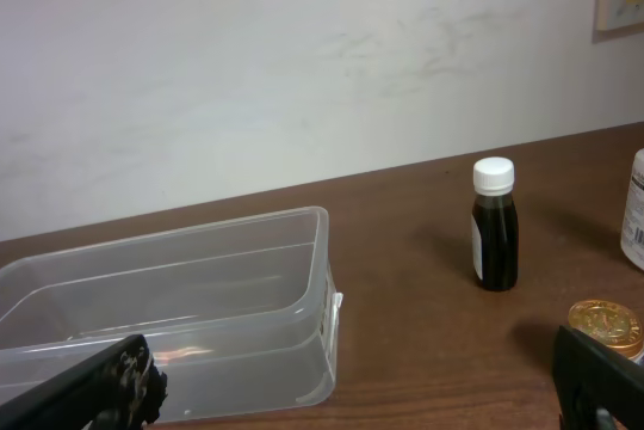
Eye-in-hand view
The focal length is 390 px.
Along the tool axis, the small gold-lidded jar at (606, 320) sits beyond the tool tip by 112 millimeters.
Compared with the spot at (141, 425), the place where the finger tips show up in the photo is higher.
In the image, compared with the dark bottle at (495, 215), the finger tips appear lower.
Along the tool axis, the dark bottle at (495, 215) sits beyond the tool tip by 207 millimeters.
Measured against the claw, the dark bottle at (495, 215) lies right.
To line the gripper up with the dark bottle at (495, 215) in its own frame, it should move 125 millimeters right and 57 millimeters down.
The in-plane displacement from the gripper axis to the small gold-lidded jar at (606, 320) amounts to 161 millimeters right and 82 millimeters down.
